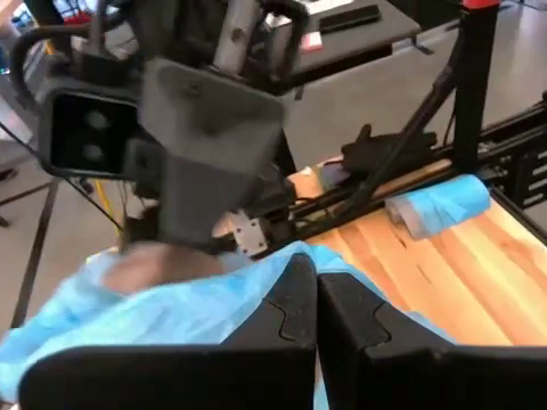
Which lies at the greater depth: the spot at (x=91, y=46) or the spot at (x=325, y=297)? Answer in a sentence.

The spot at (x=91, y=46) lies farther out.

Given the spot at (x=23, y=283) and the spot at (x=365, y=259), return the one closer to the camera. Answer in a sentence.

The spot at (x=365, y=259) sits closer.

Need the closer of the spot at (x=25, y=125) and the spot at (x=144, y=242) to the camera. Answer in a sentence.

The spot at (x=144, y=242) is closer to the camera.

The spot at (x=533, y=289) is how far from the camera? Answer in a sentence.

It's roughly 0.502 meters from the lens.

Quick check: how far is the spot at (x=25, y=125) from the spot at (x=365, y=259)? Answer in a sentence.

My estimate is 2.330 meters.

